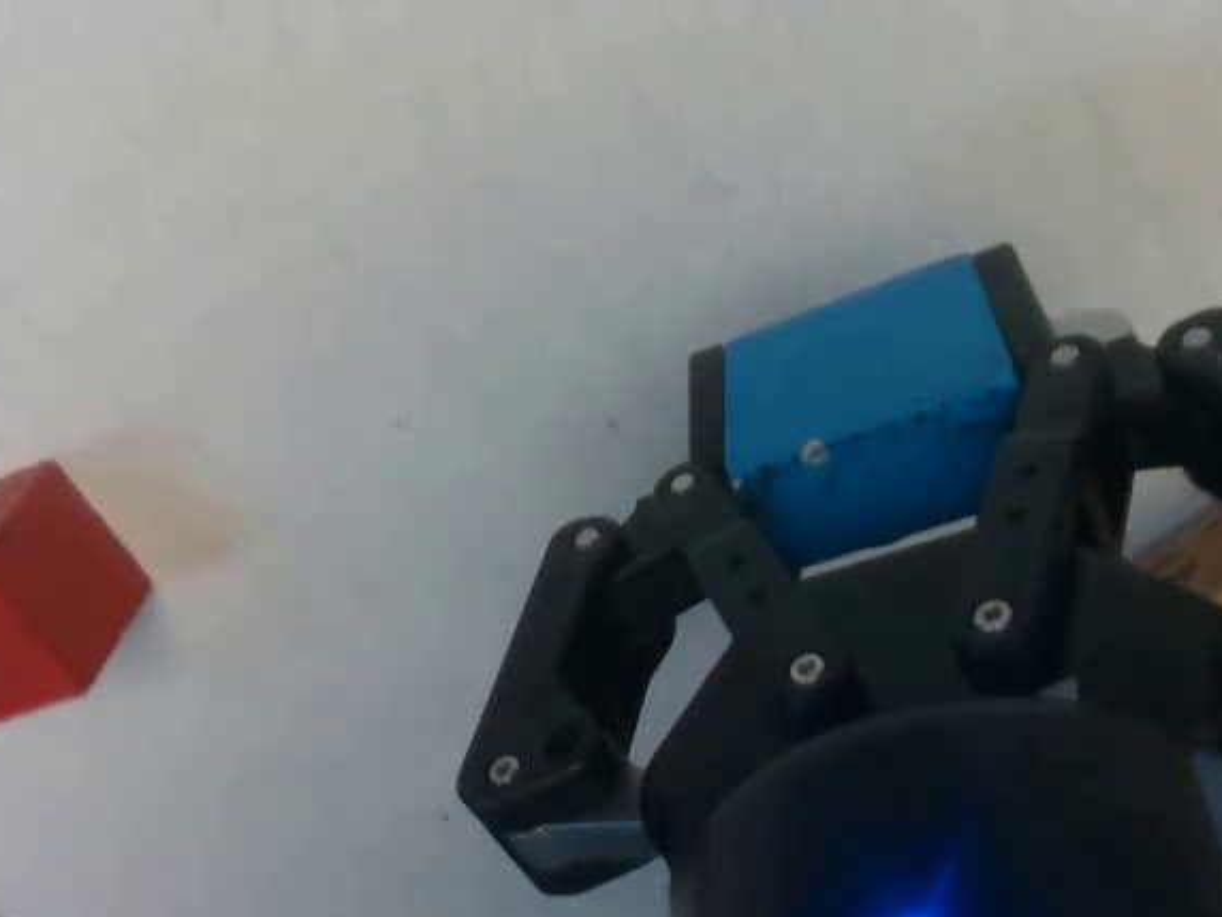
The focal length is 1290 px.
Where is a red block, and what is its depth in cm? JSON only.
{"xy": [58, 588], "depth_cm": 35.4}
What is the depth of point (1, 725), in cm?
43.1
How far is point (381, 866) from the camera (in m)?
0.46
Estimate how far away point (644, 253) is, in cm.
32.3
